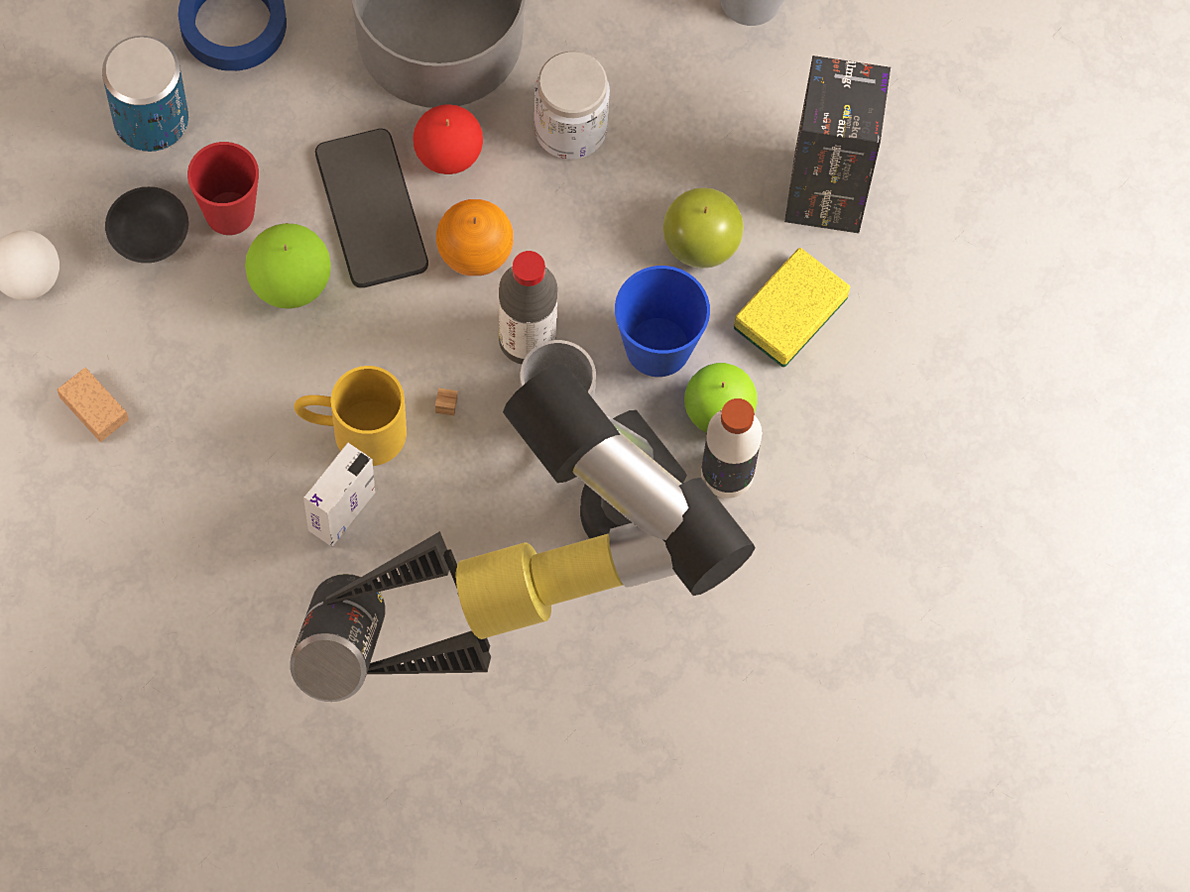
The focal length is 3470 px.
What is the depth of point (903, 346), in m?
3.345
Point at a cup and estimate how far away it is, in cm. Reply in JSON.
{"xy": [225, 185], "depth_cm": 337.0}
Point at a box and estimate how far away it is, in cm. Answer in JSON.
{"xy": [837, 144], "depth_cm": 321.5}
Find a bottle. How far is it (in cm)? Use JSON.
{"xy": [527, 306], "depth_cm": 320.8}
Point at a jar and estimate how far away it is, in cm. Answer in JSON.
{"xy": [571, 105], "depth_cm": 331.4}
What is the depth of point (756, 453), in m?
3.204
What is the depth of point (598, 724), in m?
3.200
